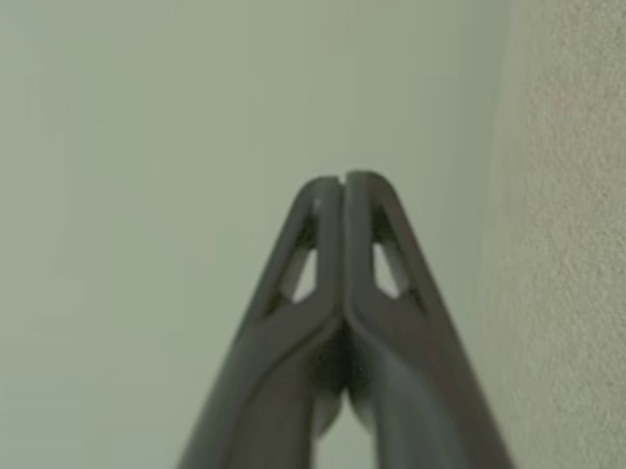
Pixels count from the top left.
Camera distance of the point at 562,181? Reply in plain English.
Answer:
From the viewpoint of this photo, the point at 562,181 is 0.352 m away.
What's the depth of the point at 620,157 in this frame? Reply in plain English.
Answer:
From the look of it, the point at 620,157 is 0.289 m from the camera.
Relative to the point at 575,372, how far back does the point at 508,260 sit? Reply in plain English.
Answer:
Subtracting the depth of the point at 575,372 from that of the point at 508,260 gives 0.104 m.
The point at 577,236 closer than the point at 34,56?
Answer:
Yes
